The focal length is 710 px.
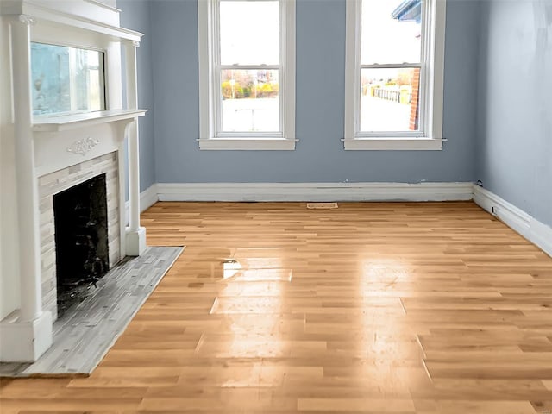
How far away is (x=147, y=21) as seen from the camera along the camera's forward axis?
22.6 feet

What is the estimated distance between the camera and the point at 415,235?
18.7ft

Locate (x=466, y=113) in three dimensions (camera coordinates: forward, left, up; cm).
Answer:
(715, -191, 94)

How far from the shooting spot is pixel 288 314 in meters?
3.79

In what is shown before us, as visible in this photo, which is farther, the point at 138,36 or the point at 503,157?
the point at 503,157

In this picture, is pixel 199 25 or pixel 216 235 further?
pixel 199 25

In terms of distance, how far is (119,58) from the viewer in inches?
195

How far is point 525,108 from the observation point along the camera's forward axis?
18.7 feet

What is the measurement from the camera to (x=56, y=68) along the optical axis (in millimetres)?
3836

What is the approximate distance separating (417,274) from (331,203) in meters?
2.66

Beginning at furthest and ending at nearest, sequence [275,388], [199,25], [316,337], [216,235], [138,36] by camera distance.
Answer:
1. [199,25]
2. [216,235]
3. [138,36]
4. [316,337]
5. [275,388]

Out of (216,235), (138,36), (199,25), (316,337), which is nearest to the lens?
(316,337)

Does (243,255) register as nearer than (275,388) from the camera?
No

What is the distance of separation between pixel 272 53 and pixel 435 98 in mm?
1693

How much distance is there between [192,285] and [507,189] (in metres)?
3.16

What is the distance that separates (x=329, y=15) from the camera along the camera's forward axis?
275 inches

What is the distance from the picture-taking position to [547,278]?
14.7ft

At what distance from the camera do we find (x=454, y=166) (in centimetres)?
722

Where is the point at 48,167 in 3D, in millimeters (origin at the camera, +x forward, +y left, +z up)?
(3523, 1127, 195)

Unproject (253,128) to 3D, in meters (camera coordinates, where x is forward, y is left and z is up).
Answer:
(7.34, 0.24, 0.82)

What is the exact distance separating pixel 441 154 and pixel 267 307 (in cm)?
388

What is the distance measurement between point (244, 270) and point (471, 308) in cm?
150

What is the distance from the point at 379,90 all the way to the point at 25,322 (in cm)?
492
